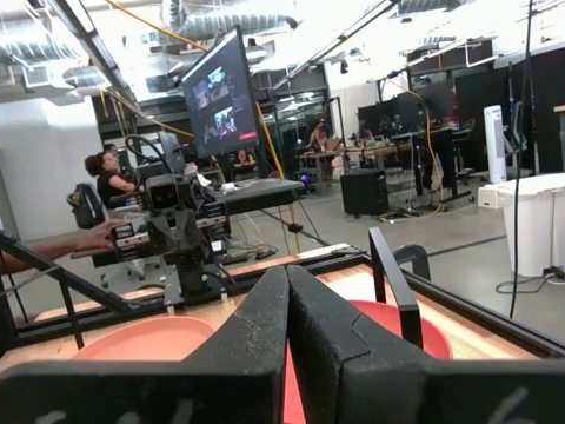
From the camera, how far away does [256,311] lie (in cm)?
7.5

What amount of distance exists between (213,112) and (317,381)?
1355mm

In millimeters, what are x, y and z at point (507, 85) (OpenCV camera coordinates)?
(2205, -1242, 3885)

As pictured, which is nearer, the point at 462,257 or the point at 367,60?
the point at 462,257

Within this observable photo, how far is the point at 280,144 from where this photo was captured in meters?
5.030

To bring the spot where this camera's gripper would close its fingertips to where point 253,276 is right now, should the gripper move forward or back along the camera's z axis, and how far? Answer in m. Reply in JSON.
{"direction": "forward", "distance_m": 0.691}

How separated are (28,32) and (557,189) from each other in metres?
4.362

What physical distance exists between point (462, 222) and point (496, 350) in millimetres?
3312

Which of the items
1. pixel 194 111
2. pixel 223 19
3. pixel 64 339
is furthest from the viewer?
pixel 223 19

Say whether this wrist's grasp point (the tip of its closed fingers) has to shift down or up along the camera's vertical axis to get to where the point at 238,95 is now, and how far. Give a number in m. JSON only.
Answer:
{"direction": "up", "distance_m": 0.380}

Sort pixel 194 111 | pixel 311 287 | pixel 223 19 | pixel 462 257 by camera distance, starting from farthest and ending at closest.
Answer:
1. pixel 223 19
2. pixel 462 257
3. pixel 194 111
4. pixel 311 287

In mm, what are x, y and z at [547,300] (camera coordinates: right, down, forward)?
(1417, 476, 2129)

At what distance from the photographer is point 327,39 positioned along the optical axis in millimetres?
4954

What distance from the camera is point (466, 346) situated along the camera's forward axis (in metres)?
0.483

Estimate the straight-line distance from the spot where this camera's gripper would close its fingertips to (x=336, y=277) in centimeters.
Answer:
68.8

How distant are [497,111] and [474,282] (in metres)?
1.989

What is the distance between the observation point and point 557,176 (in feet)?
8.361

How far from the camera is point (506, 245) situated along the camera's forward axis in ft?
9.432

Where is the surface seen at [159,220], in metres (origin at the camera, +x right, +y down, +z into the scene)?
(-0.187, 0.013, 0.568)

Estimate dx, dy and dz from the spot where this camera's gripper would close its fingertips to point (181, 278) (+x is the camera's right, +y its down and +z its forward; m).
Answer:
(-0.200, 0.111, 0.627)

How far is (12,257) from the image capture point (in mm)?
678

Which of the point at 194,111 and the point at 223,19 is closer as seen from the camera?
the point at 194,111

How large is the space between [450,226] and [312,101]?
2.528 metres

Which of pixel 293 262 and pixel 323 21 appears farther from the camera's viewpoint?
pixel 323 21

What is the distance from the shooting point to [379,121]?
4645 millimetres

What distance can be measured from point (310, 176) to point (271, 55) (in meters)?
1.618

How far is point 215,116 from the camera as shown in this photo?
1.335 m
